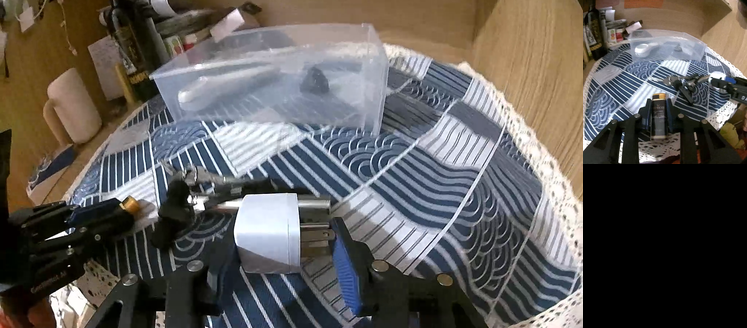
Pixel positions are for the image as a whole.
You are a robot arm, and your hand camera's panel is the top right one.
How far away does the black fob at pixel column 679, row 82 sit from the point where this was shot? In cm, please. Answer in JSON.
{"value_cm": 16.2}
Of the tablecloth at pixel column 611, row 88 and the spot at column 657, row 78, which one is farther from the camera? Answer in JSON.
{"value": "spot at column 657, row 78"}
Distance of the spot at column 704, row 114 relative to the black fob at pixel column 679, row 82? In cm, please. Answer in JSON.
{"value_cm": 8.5}
